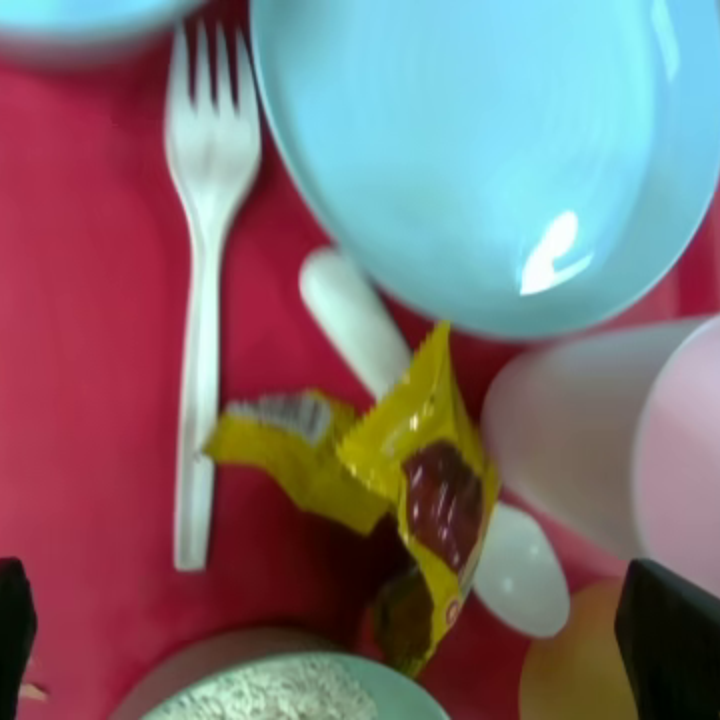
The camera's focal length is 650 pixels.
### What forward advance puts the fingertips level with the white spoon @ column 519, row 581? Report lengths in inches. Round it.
~4 in

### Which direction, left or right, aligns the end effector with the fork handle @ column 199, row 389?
Left

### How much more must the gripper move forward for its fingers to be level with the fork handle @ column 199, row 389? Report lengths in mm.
~101 mm

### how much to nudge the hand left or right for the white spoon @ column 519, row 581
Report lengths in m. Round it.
0.07 m right

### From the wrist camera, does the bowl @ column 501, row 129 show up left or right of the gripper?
Right

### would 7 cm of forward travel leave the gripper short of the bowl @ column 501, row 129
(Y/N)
Y

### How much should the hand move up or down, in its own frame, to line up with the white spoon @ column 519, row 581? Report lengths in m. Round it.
0.10 m down

